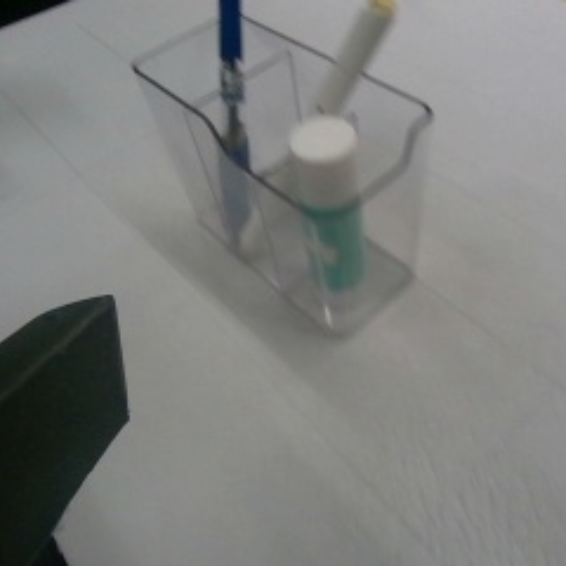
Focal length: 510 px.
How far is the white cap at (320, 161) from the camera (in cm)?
19.2
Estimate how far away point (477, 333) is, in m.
0.250
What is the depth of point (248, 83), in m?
0.233
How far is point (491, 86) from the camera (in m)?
0.365
